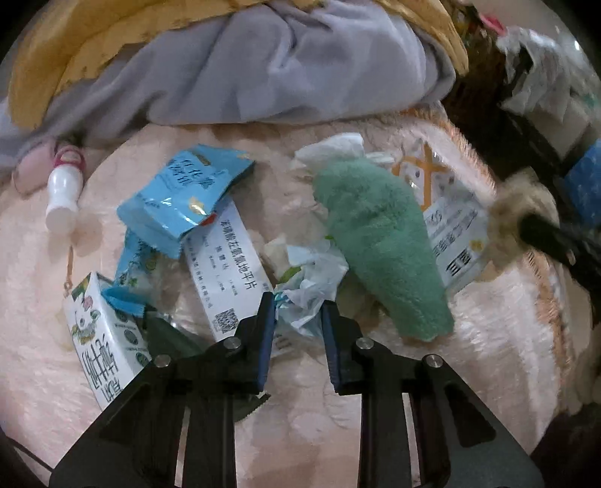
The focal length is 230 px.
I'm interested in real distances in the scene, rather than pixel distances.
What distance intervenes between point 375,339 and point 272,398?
0.078 metres

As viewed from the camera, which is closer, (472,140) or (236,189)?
(236,189)

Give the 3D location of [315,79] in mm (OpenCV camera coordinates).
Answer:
(13, -120, 137)

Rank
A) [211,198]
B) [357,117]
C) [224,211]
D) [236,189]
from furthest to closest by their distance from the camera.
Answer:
[357,117] > [236,189] > [224,211] > [211,198]

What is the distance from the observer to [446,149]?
0.668 feet

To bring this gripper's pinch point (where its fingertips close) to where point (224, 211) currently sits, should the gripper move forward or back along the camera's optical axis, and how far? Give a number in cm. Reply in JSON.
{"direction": "forward", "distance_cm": 3.0}

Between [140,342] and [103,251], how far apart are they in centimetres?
10.7

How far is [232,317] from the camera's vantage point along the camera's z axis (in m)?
0.127

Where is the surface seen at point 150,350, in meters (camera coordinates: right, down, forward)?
(-0.087, 0.064, 0.107)

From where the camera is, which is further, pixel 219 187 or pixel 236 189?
pixel 236 189

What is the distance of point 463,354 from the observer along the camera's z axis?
129mm

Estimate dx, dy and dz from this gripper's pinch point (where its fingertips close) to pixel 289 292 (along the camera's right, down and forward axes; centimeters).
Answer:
(-0.4, -1.1, -1.9)

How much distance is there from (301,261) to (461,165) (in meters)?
0.216

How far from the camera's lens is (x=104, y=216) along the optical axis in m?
0.165

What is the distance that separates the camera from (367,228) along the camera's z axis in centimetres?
12.1

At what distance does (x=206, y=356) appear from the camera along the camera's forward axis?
71 mm

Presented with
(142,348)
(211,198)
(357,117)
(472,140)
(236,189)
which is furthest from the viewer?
(472,140)

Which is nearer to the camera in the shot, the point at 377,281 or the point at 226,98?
the point at 377,281

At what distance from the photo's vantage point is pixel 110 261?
151mm

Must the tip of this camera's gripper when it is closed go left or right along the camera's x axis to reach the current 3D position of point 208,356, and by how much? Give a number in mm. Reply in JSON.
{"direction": "left", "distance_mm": 32}

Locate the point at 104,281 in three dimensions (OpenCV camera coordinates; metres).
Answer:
(-0.128, 0.025, 0.112)

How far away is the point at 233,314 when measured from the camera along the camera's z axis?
0.128 meters

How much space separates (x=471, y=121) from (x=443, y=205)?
1.361 metres

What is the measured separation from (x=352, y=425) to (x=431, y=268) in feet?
0.367

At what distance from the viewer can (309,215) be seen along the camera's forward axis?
0.565ft

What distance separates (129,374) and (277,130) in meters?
0.241

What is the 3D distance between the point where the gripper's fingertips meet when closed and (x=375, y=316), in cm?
5.9
